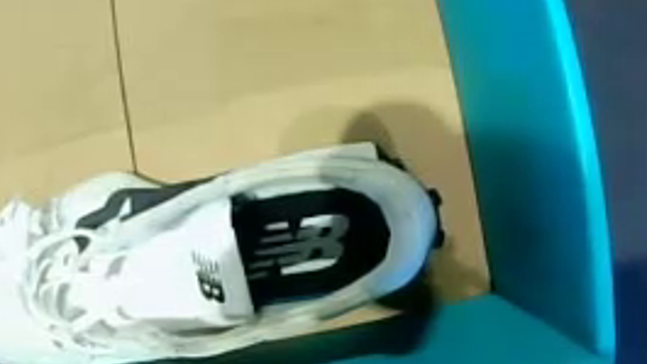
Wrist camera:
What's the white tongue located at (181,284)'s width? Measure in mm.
About 45 mm.

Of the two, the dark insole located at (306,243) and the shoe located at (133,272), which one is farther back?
It would be the dark insole.

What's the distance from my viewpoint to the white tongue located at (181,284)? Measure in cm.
I'd say 22.2 cm.

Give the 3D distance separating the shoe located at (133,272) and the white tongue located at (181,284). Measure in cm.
Roughly 2.7 cm in a straight line.

